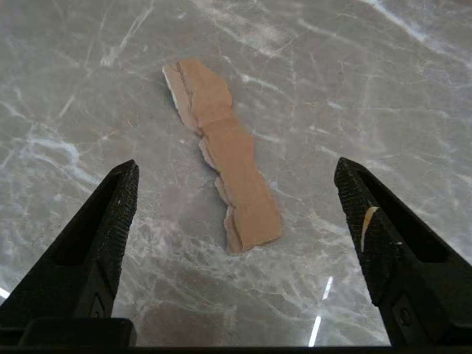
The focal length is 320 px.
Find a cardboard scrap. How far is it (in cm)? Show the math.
Position in the image: (222, 152)
Opposite edges: (204, 158), (252, 140)
Size in pixels = sqrt((252 - 204)^2 + (158 - 140)^2) = 51 px
True size: about 3.1 cm
Depth = focal length * true size / size in pixels = 320 * 3.1 / 51 = 19.5 cm
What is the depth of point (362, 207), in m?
0.09
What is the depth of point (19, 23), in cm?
21.9
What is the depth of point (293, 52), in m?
0.23
